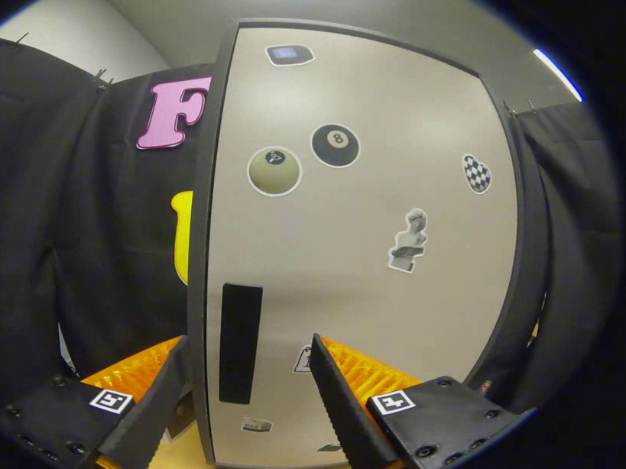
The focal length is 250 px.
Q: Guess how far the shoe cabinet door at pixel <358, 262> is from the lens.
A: It's roughly 8.3 inches from the lens.
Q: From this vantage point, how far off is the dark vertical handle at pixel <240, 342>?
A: Estimated at 7.8 inches.
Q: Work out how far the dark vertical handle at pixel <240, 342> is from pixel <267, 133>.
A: It comes to 8.4 inches.
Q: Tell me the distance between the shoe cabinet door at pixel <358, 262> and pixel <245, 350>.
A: It's about 5.3 inches.
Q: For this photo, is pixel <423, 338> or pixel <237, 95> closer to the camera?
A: That's pixel <237, 95>.
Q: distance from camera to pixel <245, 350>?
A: Approximately 7.8 inches.
